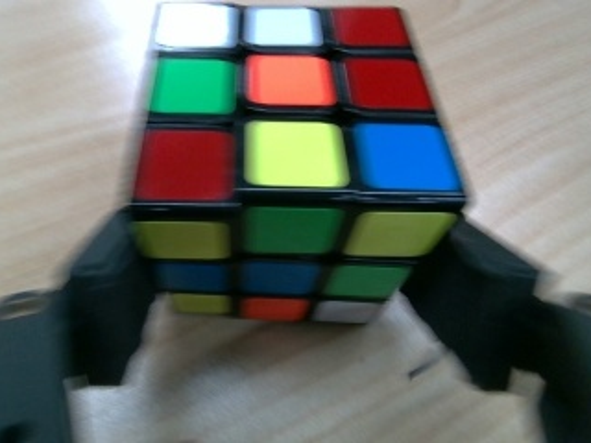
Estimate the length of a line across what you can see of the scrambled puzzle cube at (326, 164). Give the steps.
Real size ≈ 5.1 cm
Edges: (138, 160), (454, 167)
Size in pixels = √((454 − 138)² + (167 − 160)²) = 316 px
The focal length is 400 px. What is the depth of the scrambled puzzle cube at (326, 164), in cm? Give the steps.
Depth = focal length × real size ÷ size in pixels = 400 × 5.1 ÷ 316 = 6.5 cm
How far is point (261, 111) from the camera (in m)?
0.070
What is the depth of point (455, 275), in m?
0.071
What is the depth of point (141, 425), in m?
0.099
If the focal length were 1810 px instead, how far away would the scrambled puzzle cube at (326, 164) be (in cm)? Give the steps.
Depth = focal length × real size ÷ size in pixels = 1810 × 5.1 ÷ 316 = 29.2 cm
